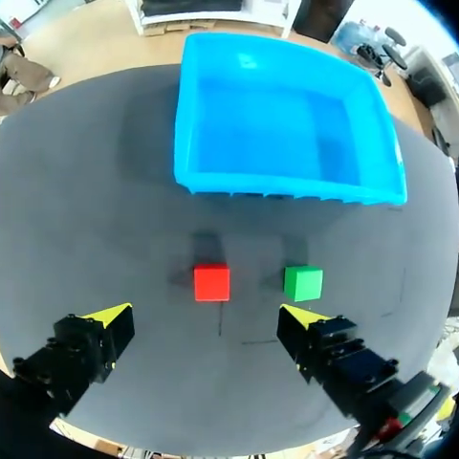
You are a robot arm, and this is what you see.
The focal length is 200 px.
How much jaw opening does the red cube at 212,281 require in metres? A rough figure will do.
Answer:
0.03 metres
Find the distance between the green cube at 303,283 and the box at 282,183. Measure in metres. A rough figure will do.
Answer:
0.10 metres
